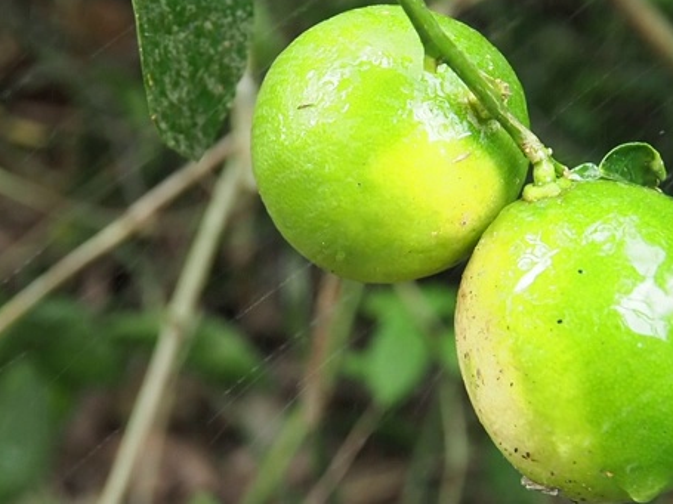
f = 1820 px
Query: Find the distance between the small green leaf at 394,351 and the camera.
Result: around 51 cm
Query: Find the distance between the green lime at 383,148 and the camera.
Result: around 30 cm
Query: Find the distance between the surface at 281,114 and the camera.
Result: around 31 cm
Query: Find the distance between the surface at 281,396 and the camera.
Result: around 66 cm
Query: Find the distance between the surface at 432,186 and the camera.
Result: around 30 cm
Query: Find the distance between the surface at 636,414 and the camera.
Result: around 29 cm
